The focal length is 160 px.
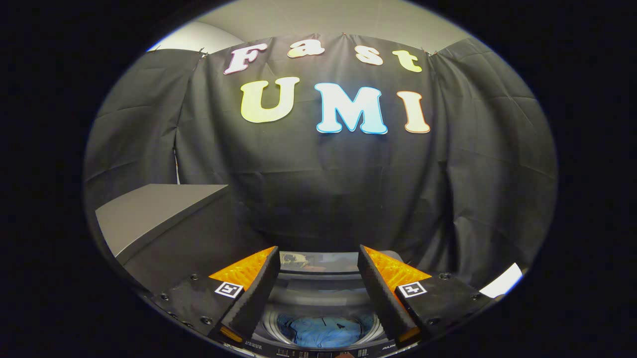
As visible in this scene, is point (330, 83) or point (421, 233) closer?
point (330, 83)

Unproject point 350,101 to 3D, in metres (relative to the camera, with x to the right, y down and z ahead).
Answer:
(0.136, -0.471, 0.685)

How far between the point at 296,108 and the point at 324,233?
29.70 inches

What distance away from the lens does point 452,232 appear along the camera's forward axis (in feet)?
2.215

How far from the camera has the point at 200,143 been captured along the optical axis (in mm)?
720

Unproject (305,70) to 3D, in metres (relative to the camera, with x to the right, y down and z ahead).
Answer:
(-0.096, -0.742, 0.682)

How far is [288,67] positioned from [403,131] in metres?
0.766

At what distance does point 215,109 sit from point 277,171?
58.6 cm

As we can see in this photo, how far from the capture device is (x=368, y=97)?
0.679 metres

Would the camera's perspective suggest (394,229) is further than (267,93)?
Yes

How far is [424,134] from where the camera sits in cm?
70.6

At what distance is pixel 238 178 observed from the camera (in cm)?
79.3

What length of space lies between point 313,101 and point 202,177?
794mm

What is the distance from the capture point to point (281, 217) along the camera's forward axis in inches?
32.22

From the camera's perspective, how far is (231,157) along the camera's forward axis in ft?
2.506

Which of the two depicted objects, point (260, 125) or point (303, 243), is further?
point (303, 243)

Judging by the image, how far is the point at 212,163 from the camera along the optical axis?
76.9 cm
